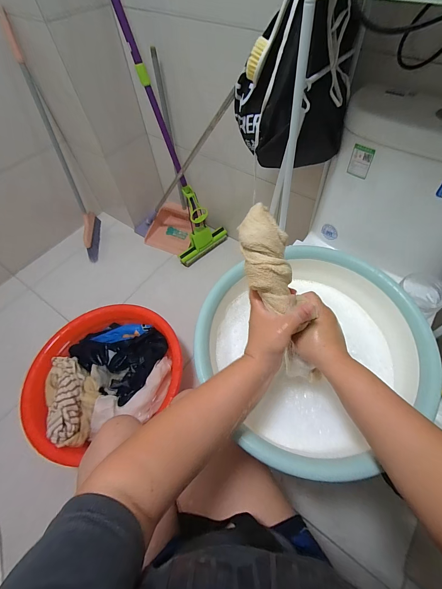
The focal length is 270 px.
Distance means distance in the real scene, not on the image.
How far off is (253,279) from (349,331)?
27.6 cm

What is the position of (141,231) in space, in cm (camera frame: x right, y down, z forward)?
(-42.3, -34.5, 146.4)

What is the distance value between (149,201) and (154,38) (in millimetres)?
683

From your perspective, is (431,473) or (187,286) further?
(187,286)

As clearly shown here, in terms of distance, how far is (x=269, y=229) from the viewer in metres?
0.352

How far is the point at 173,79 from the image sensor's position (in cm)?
97.6

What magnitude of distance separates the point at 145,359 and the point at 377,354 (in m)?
0.667

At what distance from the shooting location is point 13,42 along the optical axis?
944mm

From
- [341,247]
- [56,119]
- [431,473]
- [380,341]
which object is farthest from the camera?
[56,119]

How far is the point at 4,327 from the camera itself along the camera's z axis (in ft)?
4.306

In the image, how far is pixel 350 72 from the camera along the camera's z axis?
57.5cm

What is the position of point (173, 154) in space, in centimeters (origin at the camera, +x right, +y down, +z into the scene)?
(-18.3, -55.2, 104.9)

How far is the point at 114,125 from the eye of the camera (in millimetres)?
1140

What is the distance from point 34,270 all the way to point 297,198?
1271mm

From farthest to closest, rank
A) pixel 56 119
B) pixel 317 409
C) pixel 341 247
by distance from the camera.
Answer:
1. pixel 56 119
2. pixel 341 247
3. pixel 317 409

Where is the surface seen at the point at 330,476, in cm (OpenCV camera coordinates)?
(14.1, 23.0, 35.3)

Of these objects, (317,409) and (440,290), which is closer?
(317,409)

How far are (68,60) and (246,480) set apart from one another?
132.5cm

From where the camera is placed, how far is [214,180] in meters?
1.350

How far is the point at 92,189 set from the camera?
57.47 inches

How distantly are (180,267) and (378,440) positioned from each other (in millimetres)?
1085

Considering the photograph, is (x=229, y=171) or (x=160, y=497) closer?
(x=160, y=497)

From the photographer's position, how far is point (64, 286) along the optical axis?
1306 mm
